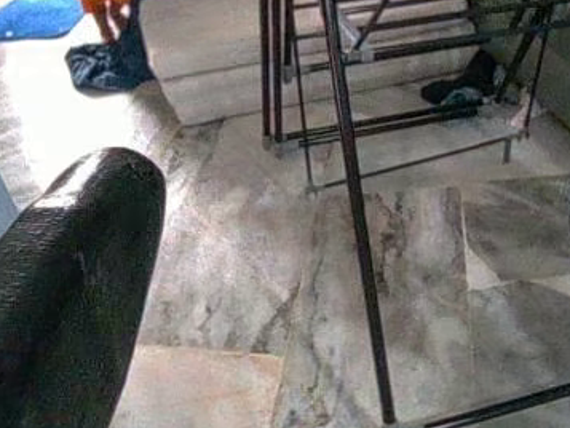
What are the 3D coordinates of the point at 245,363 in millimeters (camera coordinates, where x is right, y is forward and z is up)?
(-63, 1091, -242)

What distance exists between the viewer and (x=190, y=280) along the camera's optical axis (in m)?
1.244

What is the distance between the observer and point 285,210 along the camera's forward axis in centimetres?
137.5

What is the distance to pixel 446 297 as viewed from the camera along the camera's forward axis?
1.153 meters

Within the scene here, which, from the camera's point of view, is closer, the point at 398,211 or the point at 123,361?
the point at 123,361

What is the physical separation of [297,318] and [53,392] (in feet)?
3.603

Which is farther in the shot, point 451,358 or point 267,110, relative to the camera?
point 267,110

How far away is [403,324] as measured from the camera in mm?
1116

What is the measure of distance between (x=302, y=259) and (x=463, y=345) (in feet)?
1.141

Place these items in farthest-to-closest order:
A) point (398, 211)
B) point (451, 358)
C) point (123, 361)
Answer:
1. point (398, 211)
2. point (451, 358)
3. point (123, 361)

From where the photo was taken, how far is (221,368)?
1090mm

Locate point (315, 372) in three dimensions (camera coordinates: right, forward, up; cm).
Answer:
(5.1, 106.3, -25.3)

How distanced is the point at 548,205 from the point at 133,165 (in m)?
1.353

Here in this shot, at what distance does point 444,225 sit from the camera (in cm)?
129.6

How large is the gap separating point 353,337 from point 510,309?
0.916 ft

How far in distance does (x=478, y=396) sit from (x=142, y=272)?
99.6 centimetres

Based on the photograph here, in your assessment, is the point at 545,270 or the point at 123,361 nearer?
the point at 123,361

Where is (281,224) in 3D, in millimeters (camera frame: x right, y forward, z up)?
(-5, 1345, -20)

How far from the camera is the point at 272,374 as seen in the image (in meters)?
1.069

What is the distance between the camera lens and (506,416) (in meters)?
0.968

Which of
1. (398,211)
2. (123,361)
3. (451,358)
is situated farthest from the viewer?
(398,211)

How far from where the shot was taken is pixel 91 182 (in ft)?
0.271

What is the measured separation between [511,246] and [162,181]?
1226mm
